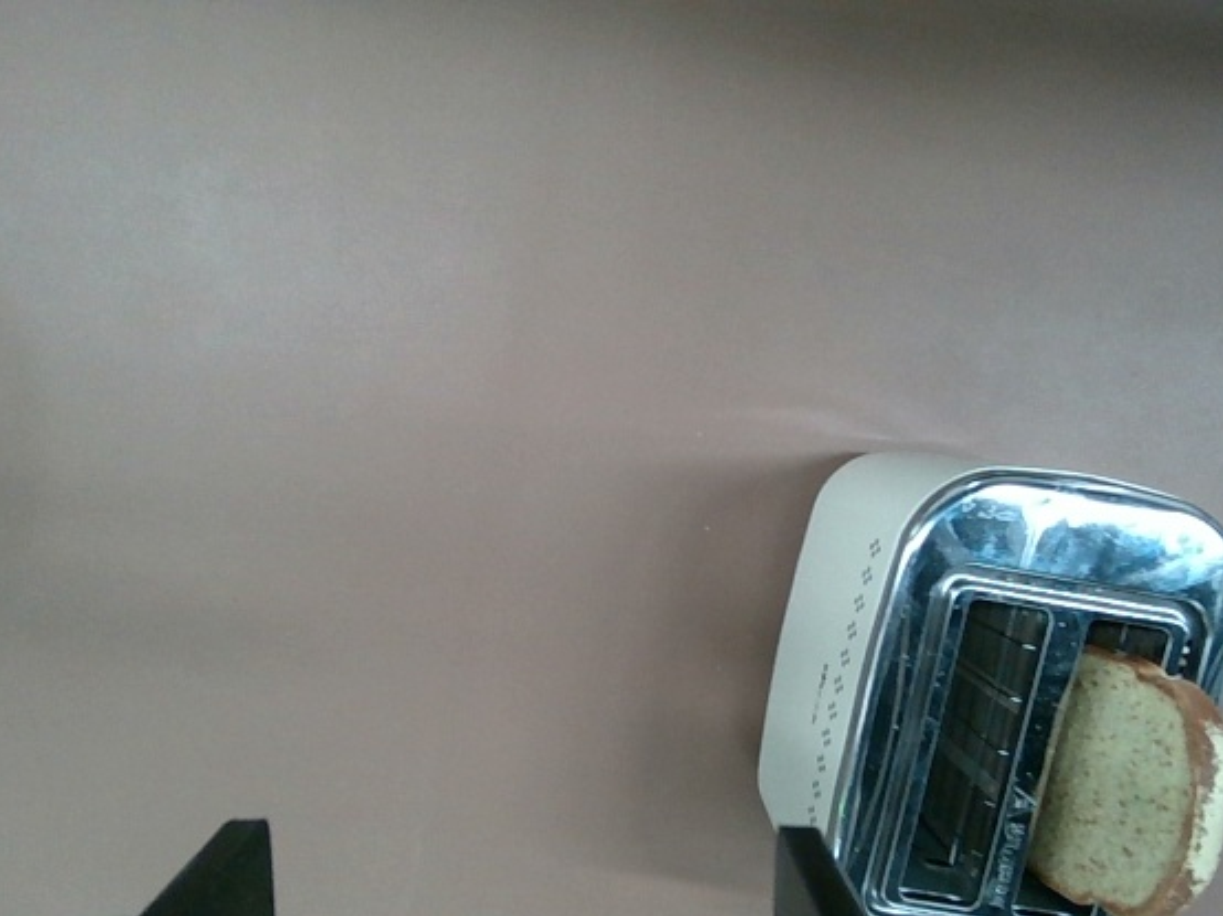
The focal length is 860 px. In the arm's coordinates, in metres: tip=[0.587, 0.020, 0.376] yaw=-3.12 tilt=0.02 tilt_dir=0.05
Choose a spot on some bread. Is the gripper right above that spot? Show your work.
Bread: pixel (1135, 778)
Spot straight below the gripper: (580, 557)
Error right in the image: about 0.230 m
Error up in the image: about -0.064 m
Image right, in the arm's axes = (cos(yaw), sin(yaw)) = (cos(-3.12), sin(-3.12)) = (-1.000, -0.022)
Image up, in the arm's axes = (-sin(yaw), cos(yaw)) = (0.022, -1.000)
Move = error right * image right + error up * image up = 0.230 * (-1.000, -0.022) + (-0.064) * (0.022, -1.000) = (-0.231, 0.059) m
Goal = tip + move = (0.587, 0.020) + (-0.231, 0.059) = (0.356, 0.079) m
Distance to move = sqrt((-0.231)^2 + 0.059^2) = 0.238 m
Lined up (within 0.02 m)? 0.238 >= 0.02, so no
